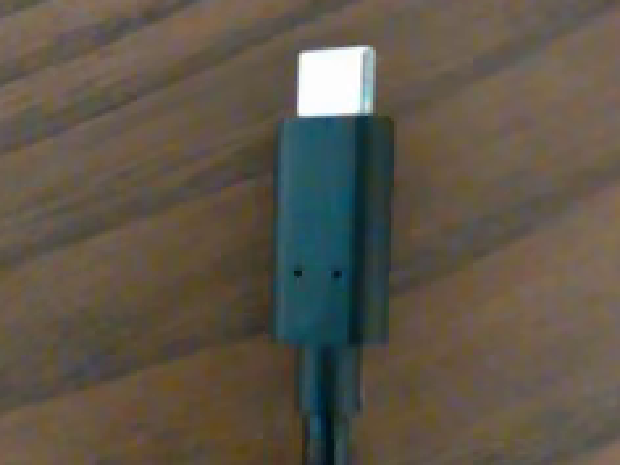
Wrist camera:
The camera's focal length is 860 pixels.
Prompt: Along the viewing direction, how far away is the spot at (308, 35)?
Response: ~3.6 in.

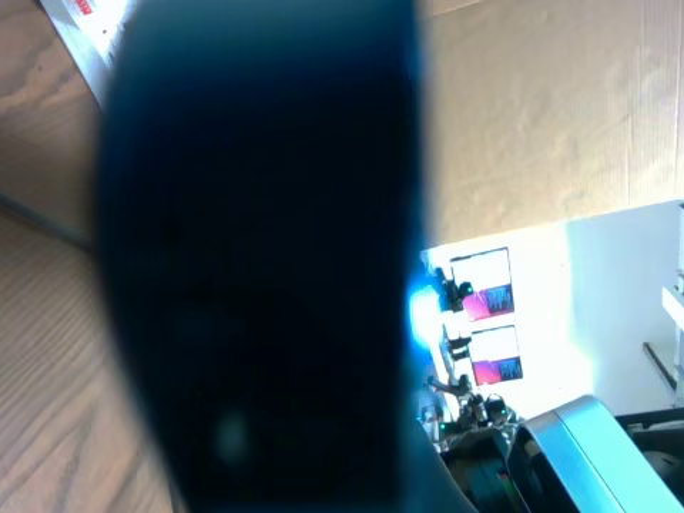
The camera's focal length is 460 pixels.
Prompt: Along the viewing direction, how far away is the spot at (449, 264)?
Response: ~114.9 in.

